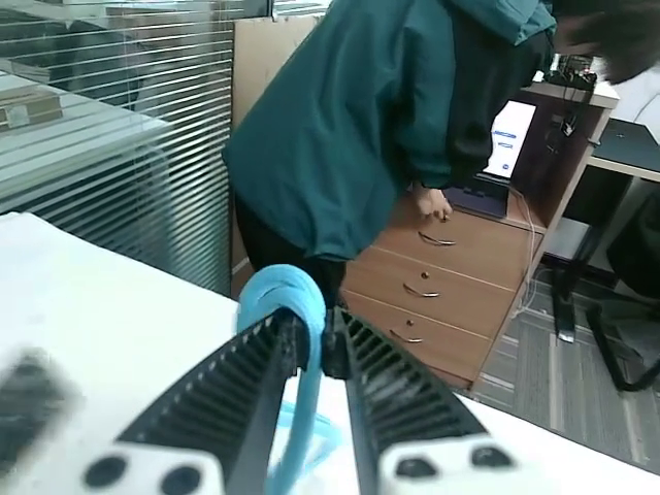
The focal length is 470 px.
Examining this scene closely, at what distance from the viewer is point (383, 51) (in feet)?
2.371

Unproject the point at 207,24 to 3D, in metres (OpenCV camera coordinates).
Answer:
(-0.238, -0.440, 0.950)

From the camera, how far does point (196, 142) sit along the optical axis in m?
1.037

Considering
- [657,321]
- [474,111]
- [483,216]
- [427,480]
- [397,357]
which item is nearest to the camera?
[427,480]

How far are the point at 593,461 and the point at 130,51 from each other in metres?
0.896

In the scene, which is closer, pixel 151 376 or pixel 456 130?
pixel 151 376

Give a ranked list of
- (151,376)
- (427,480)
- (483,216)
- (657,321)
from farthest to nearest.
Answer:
1. (657,321)
2. (483,216)
3. (151,376)
4. (427,480)

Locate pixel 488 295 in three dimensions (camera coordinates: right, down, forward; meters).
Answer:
(0.472, 0.158, 1.354)

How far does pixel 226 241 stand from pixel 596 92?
1002 mm

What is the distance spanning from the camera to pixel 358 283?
58.89 inches

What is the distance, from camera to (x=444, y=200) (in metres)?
1.247

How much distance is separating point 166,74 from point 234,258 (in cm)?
54.0

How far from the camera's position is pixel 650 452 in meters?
1.370

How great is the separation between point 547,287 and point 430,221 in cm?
101.1

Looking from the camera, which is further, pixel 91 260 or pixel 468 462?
pixel 91 260

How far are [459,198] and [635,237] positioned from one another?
0.841 m

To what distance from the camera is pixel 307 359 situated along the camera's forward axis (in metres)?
0.137

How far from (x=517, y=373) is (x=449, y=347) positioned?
0.955ft

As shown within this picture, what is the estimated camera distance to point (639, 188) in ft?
5.787

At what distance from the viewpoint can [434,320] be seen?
1.460 metres

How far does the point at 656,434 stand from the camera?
1.430m

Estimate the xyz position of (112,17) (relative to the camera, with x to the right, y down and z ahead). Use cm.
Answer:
(-34.6, -36.5, 76.3)

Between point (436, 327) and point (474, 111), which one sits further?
point (436, 327)
